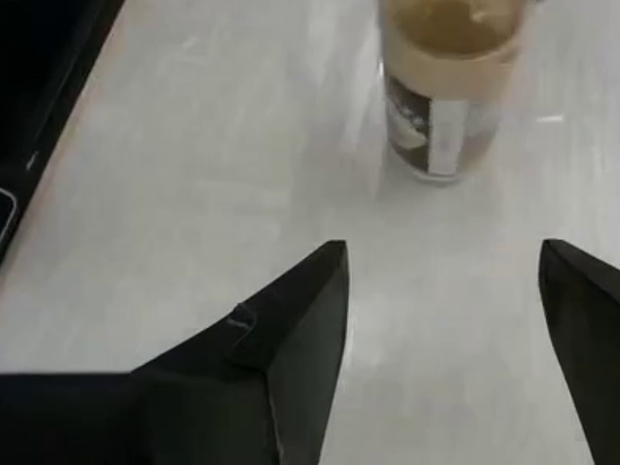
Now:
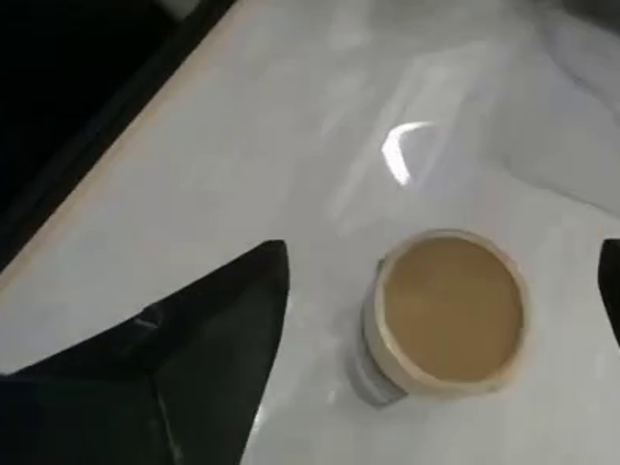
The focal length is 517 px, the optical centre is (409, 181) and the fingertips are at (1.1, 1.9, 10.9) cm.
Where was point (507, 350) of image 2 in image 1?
[512, 21]
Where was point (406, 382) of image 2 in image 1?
[430, 85]
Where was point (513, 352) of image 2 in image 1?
[518, 24]
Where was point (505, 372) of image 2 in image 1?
[515, 39]
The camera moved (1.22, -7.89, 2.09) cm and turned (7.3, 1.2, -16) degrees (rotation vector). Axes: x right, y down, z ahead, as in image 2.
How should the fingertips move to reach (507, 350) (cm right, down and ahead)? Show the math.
Same point in image 1: (512, 21)
Lens distortion: small
With the camera's turn undone = (512, 21) rotated by (-7.3, -1.2, 16) degrees = (528, 122)
Shift in y = 122 - 350 = -228 px
Pixels from centre = 122 - 181 = -59 px
Depth = (focal length * move down - pixels from centre * move ahead) / shift = (517 * (-7.89) - (-59) * 2.09) / (-228) = (-4079.13 - (-123.31)) / (-228) = -3955.82 / (-228) = 17.4 cm
Right of the camera = (x - centre x) * depth / focal length = (507 - 409) * 17.4 / 517 = 3.3 cm
Down from the camera = (y - centre y) * depth / focal length = (350 - 181) * 17.4 / 517 = 5.7 cm
Offset = (right, down, depth) - fingertips = (3.3, 5.7, 17.4) - (1.1, 1.9, 10.9) = (2.2, 3.8, 6.5) cm
Is that point where the fingertips would close? no
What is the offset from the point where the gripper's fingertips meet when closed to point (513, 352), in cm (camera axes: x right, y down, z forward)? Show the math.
Same point in image 1: (518, 24)
Lens distortion: small
With the camera's turn undone = (518, 24) rotated by (-7.3, -1.2, 16) degrees = (533, 126)
Shift in y = 126 - 352 = -226 px
Pixels from centre = 126 - 181 = -55 px
Depth = (focal length * move down - pixels from centre * move ahead) / shift = (517 * (-7.89) - (-55) * 2.09) / (-226) = (-4079.13 - (-114.95)) / (-226) = -3964.18 / (-226) = 17.5 cm
Right of the camera = (x - centre x) * depth / focal length = (513 - 409) * 17.5 / 517 = 3.5 cm
Down from the camera = (y - centre y) * depth / focal length = (352 - 181) * 17.5 / 517 = 5.8 cm
Offset = (right, down, depth) - fingertips = (3.5, 5.8, 17.5) - (1.1, 1.9, 10.9) = (2.4, 3.9, 6.6) cm
Is that point where the fingertips would close? no
